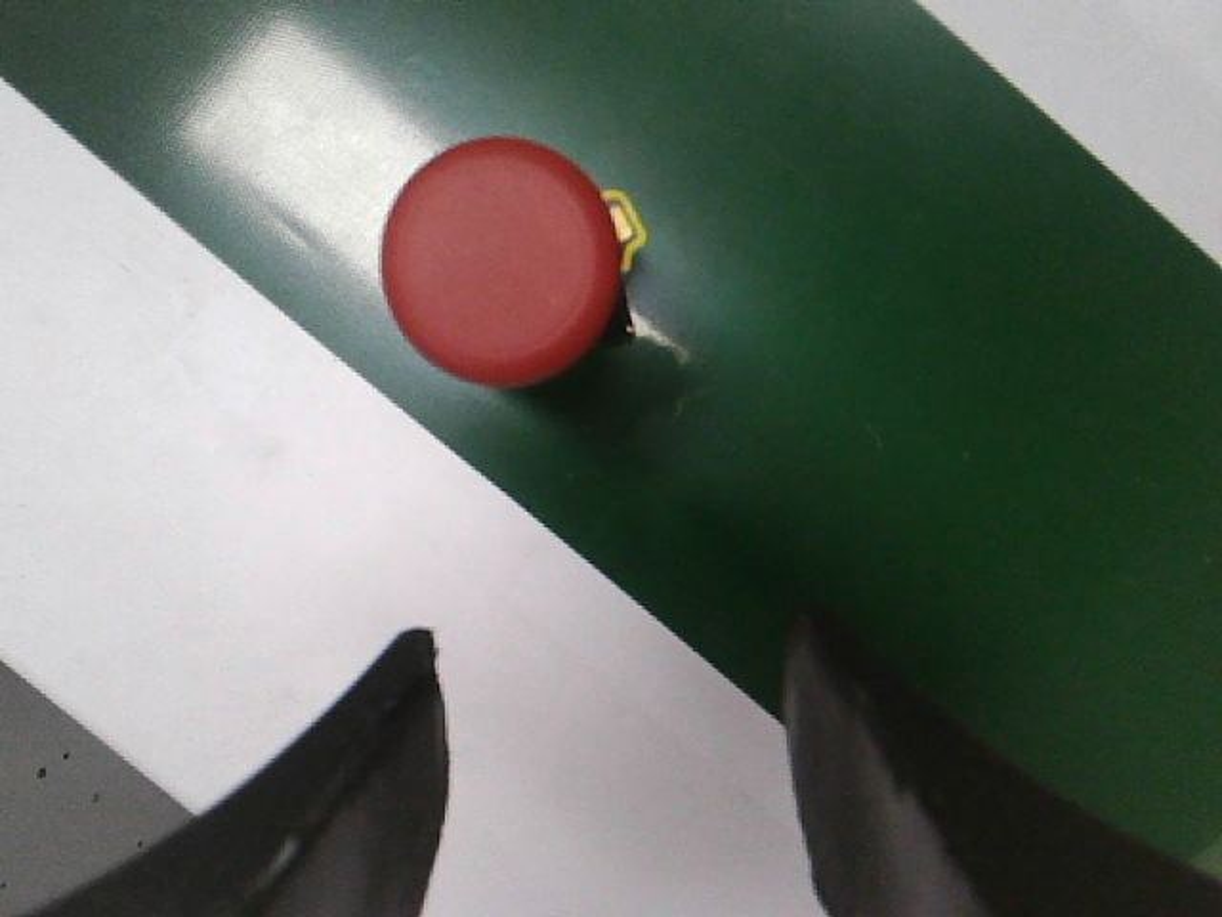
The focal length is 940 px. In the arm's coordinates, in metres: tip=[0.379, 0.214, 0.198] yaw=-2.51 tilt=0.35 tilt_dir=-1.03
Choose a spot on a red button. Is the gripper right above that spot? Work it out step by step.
Red button: pixel (499, 247)
Going straight down, the gripper lands at: (611, 567)
Offset right in the image ~ -0.018 m
Offset up in the image ~ 0.062 m
Image right, in the arm's axes = (cos(yaw), sin(yaw)) = (cos(-2.51), sin(-2.51)) = (-0.807, -0.590)
Image up, in the arm's axes = (-sin(yaw), cos(yaw)) = (0.590, -0.807)
Move = offset right * image right + offset up * image up = -0.018 * (-0.807, -0.590) + 0.062 * (0.590, -0.807) = (0.051, -0.039) m
Target = tip + move = (0.379, 0.214) + (0.051, -0.039) = (0.430, 0.175) m
Distance to move = sqrt(0.051**2 + (-0.039)**2) = 0.064 m
Lined up (within 0.02 m)? 0.064 >= 0.02, so no
